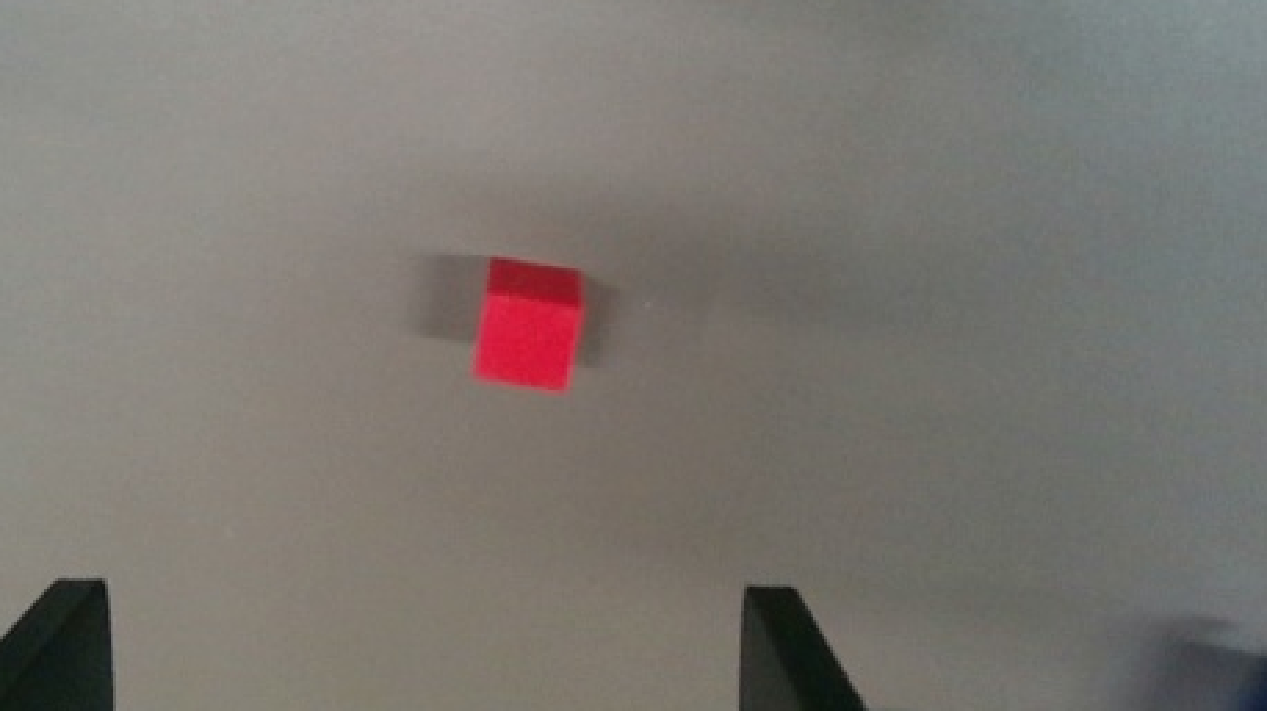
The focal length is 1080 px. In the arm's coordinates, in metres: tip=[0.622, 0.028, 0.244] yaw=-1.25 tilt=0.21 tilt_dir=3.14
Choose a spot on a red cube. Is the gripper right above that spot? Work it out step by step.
Red cube: at (532, 316)
Spot straight below the gripper: (511, 226)
Gap right in the picture ≈ 0.009 m
Gap up in the picture ≈ -0.024 m
Picture right, in the arm's axes = (cos(yaw), sin(yaw)) = (cos(-1.25), sin(-1.25)) = (0.315, -0.949)
Picture up, in the arm's axes = (-sin(yaw), cos(yaw)) = (0.949, 0.315)
Move = gap right * picture right + gap up * picture up = 0.009 * (0.315, -0.949) + (-0.024) * (0.949, 0.315) = (-0.020, -0.016) m
New position = tip + move = (0.622, 0.028) + (-0.020, -0.016) = (0.602, 0.012) m
Length of the move = sqrt((-0.020)^2 + (-0.016)^2) = 0.026 m
Lined up (within 0.02 m)? 0.026 >= 0.02, so no
